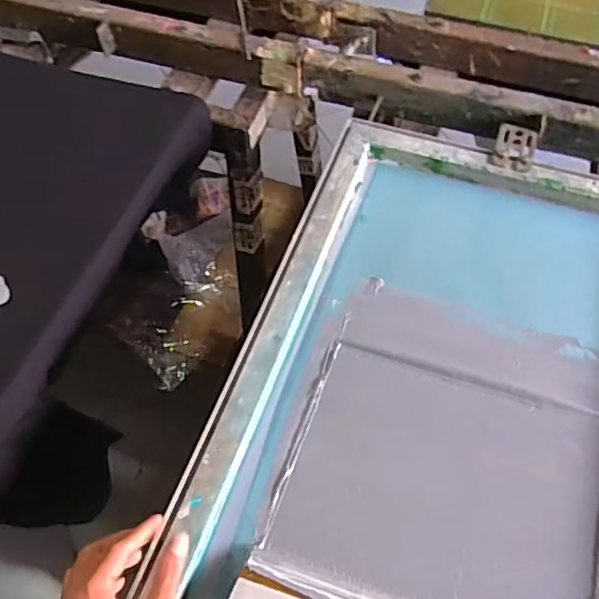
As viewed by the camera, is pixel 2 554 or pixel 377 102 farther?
pixel 2 554

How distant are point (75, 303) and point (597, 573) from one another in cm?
63.6

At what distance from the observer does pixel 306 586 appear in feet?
1.61

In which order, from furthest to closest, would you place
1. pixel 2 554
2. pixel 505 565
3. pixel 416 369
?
pixel 2 554
pixel 416 369
pixel 505 565

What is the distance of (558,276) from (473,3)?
2.022 feet

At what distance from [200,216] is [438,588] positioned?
54.08 inches

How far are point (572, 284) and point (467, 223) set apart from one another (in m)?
0.15

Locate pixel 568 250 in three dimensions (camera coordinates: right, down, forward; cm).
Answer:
(33.7, -6.0, 69.7)

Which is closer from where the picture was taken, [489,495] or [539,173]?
[489,495]

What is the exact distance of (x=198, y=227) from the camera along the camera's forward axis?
1.69 metres

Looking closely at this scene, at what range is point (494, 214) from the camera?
744mm

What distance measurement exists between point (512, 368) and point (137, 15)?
2.596ft

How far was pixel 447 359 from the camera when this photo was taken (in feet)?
2.05

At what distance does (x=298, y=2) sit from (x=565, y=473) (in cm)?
82.5

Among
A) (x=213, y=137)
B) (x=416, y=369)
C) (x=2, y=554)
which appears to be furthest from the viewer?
(x=2, y=554)

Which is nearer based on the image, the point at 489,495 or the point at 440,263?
the point at 489,495

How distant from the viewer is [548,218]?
2.376 ft

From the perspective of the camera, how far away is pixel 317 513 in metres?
0.54

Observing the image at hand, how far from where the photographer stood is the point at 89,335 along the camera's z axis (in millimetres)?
1388

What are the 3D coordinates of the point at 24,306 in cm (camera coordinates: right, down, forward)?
(-31.6, 1.0, 69.2)

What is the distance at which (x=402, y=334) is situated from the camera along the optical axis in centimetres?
64.2

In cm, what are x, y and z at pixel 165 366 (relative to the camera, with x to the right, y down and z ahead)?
(-31.6, 16.4, 139.1)

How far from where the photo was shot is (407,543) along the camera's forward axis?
516 millimetres
